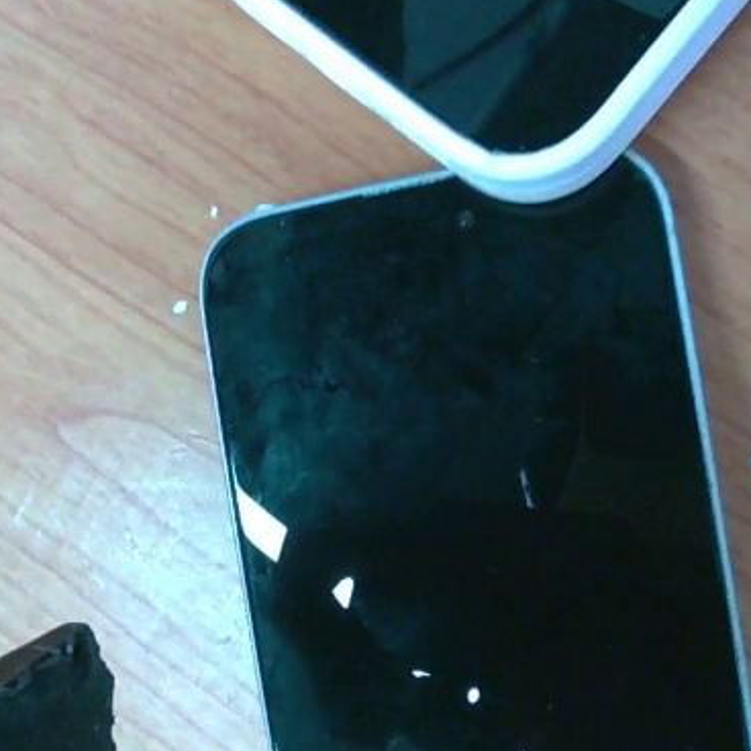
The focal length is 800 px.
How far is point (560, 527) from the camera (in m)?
0.112
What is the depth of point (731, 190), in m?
0.116
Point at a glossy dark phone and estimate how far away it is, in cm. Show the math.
Location: (456, 388)
Edges: (248, 587), (716, 512)
Size in the image = sqrt((716 - 248)^2 + (587 - 512)^2) = 474 px
Real size ≈ 6.9 cm
Distance = focal length * real size / size in the image = 800 * 6.9 / 474 = 11.6 cm
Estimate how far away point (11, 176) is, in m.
0.136
